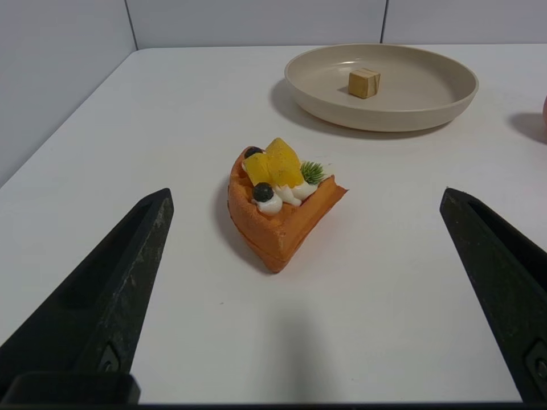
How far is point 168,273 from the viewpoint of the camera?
236 millimetres

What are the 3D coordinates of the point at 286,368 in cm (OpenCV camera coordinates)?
(0.7, 8.3, 18.7)

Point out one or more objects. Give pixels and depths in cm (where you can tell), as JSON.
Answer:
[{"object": "plate", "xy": [425, 105]}, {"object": "cube", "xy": [364, 83], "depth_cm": 41.8}]

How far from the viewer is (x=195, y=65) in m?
0.532

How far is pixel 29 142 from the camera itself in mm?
353

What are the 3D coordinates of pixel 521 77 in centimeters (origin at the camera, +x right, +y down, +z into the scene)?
(32.7, -16.8, 47.8)

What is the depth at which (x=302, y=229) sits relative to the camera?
0.225m

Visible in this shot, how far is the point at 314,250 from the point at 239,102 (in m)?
0.250

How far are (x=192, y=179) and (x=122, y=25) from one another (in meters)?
0.371

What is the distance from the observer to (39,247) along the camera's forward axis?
0.257m

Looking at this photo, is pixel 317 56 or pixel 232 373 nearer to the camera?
pixel 232 373

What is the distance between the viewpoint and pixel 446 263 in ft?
0.781

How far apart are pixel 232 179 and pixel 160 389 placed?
130mm

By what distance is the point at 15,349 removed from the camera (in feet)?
0.211

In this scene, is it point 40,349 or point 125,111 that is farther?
point 125,111

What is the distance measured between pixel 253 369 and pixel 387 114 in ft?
0.837

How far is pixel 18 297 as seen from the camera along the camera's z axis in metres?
0.224
